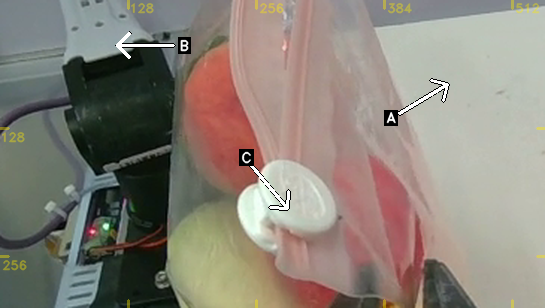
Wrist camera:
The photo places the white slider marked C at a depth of fourteen centimetres.
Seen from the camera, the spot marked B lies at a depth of forty-eight centimetres.
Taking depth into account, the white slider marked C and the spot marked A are fifty-three centimetres apart.
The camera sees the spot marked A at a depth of sixty-three centimetres.
